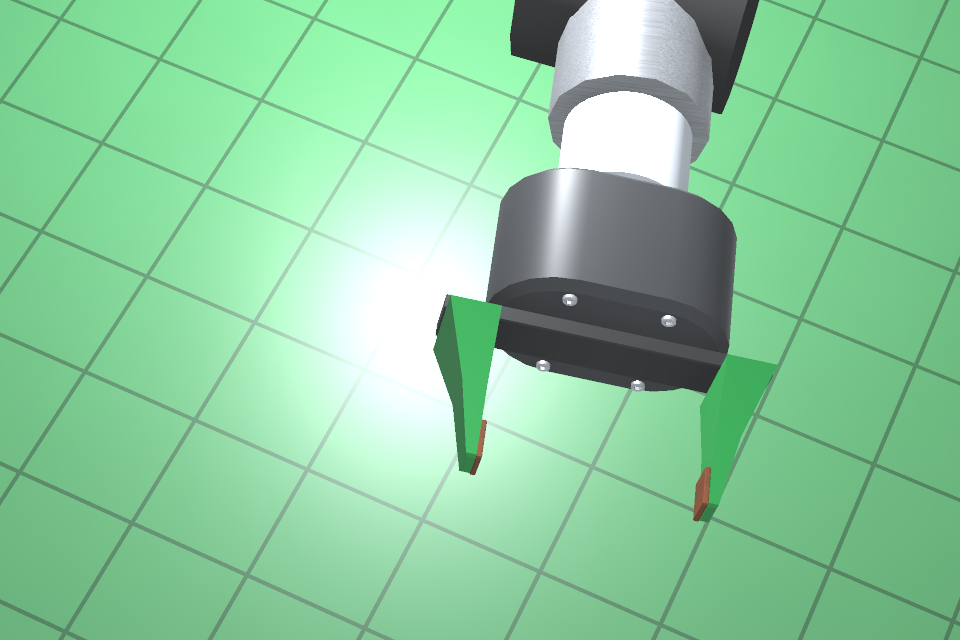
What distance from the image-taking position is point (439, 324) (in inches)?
29.29

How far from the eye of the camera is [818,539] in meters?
0.86

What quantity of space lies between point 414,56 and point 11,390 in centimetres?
23.4

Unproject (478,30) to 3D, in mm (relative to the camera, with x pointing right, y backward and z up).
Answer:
(-1, -984, 129)

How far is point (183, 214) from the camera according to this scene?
36.57 inches

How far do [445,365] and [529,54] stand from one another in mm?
157

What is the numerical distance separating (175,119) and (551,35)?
20.5 cm

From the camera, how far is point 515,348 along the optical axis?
0.75m

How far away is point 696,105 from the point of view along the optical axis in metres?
0.79

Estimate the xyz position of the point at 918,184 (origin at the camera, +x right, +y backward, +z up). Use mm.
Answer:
(189, -949, 58)

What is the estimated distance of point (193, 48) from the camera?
3.195ft

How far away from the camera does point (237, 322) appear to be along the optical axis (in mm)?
903

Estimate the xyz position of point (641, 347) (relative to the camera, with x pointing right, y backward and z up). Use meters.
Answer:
(0.054, -0.741, -0.009)

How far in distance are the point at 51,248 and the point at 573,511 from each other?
246 mm

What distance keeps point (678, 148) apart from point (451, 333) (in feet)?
0.38

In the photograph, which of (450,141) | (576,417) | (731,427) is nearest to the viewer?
(731,427)

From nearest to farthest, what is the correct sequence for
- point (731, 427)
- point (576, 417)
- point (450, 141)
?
point (731, 427), point (576, 417), point (450, 141)

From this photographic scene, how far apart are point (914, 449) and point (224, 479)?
0.28 m

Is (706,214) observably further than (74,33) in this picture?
No

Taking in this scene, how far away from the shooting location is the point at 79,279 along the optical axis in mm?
911

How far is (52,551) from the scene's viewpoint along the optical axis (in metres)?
0.85
